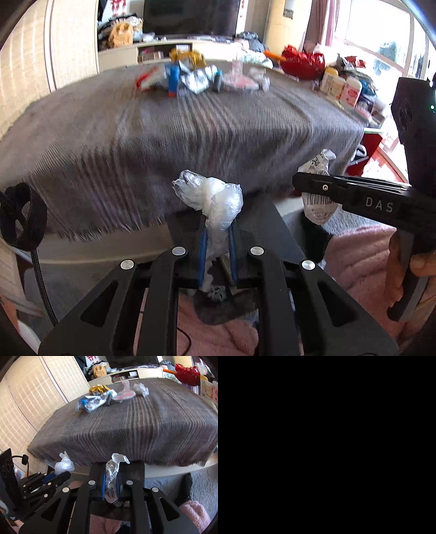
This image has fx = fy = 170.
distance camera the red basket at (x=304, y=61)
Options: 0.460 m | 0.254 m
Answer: 0.460 m
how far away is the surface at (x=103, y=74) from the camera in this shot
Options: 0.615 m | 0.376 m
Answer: 0.376 m
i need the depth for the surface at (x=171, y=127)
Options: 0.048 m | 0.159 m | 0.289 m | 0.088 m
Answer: 0.159 m
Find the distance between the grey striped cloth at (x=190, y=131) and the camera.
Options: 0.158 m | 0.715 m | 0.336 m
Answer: 0.158 m
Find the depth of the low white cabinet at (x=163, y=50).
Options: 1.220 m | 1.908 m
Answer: 1.220 m
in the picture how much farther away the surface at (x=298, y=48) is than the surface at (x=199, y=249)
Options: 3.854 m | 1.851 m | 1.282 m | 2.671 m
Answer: 1.282 m
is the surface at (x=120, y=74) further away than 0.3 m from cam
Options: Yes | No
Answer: Yes
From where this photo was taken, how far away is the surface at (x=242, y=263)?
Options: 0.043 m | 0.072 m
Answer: 0.072 m
